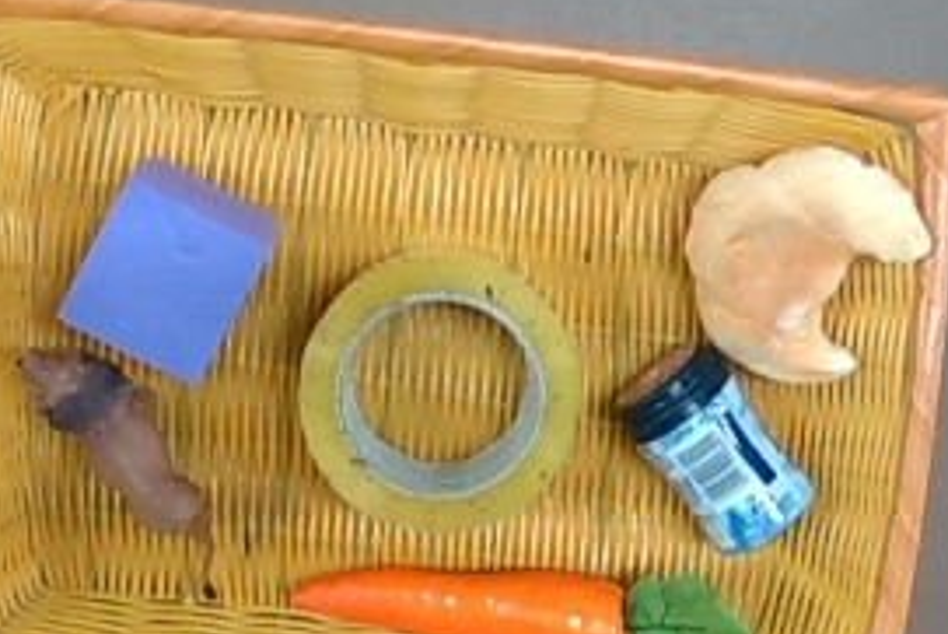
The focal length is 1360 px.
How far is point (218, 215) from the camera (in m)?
0.513
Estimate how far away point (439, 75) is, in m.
0.508
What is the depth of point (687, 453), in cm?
54.1
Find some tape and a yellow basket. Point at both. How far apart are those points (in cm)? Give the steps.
Tape: at (407, 488), depth ≈ 55.8 cm
Yellow basket: at (547, 155), depth ≈ 56.0 cm
Offset across the image ≈ 14.9 cm
Depth offset = 56.0 − 55.8 = 0.2 cm
Straight-line distance = √(offset across the image² + depth offset²) = √(14.9² + 0.2²) = 14.9 cm
